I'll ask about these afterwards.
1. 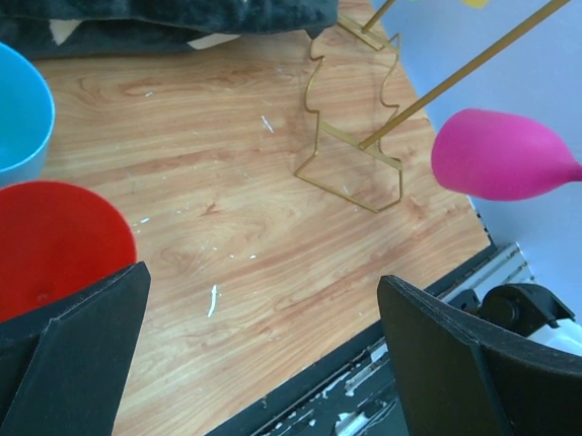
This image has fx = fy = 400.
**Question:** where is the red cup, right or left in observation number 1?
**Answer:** left

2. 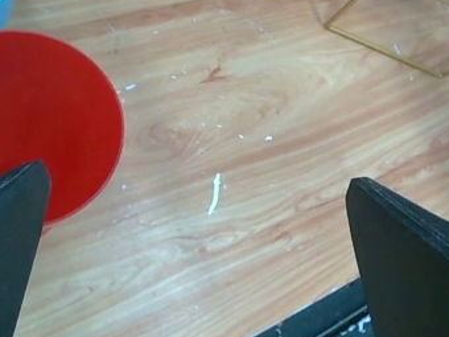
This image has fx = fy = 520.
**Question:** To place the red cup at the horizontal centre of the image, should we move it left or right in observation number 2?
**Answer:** right

